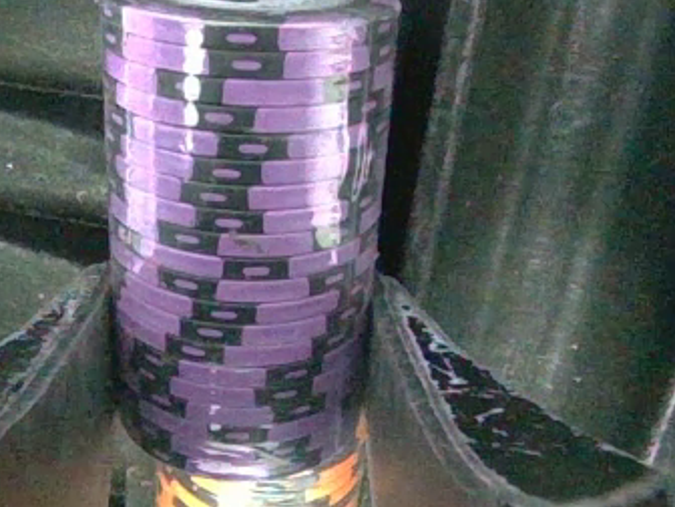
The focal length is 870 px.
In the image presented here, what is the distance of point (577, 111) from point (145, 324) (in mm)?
79

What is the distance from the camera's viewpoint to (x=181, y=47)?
3.78 inches

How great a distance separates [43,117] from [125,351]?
57 mm

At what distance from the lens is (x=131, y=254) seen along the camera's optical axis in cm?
11.3

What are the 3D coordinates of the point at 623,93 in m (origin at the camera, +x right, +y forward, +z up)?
(0.046, 0.142, 0.026)

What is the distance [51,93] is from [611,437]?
0.402ft

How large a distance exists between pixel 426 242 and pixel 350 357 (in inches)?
1.13

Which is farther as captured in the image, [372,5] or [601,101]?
[601,101]

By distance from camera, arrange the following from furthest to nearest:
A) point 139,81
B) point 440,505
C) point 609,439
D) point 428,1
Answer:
point 609,439, point 428,1, point 139,81, point 440,505

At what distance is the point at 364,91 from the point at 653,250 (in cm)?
7.0

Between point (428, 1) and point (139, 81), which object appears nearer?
point (139, 81)

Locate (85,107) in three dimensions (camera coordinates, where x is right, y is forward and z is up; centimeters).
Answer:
(-4.6, 15.5, 2.7)

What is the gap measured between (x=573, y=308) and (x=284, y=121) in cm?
8.5

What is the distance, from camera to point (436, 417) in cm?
8.9

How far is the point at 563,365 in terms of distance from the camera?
0.558 feet

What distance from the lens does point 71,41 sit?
151 millimetres

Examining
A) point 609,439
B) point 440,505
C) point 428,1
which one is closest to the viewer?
point 440,505

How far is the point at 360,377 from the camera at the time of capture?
0.13 meters

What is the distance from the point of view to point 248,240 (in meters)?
0.11

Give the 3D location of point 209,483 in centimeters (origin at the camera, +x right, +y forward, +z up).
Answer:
(-1.5, 10.2, -2.7)

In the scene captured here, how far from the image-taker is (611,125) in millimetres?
145

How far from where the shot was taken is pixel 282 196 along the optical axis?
0.342 ft

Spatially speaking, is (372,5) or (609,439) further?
(609,439)
